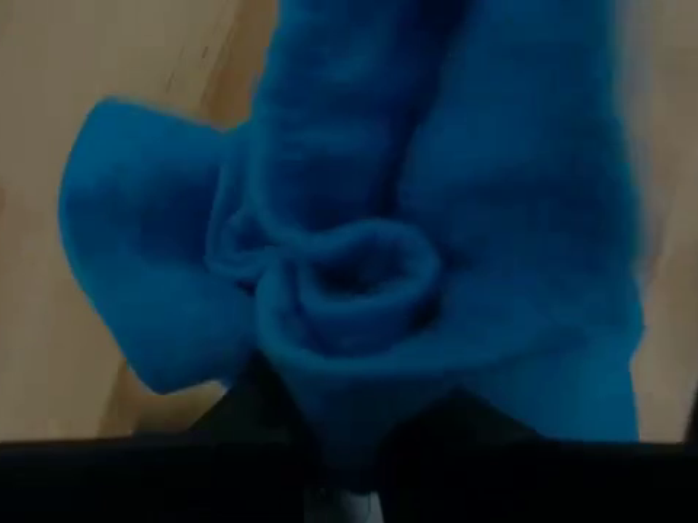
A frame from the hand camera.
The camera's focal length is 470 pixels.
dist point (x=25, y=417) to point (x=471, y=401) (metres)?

approx 0.211 metres

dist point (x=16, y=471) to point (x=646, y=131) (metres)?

approx 0.355 metres

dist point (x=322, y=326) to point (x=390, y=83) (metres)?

approx 0.054 metres

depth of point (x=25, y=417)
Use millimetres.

196 millimetres or so.

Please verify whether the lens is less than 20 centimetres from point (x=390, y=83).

yes

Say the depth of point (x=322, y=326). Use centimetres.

Looks like 8.2 centimetres.

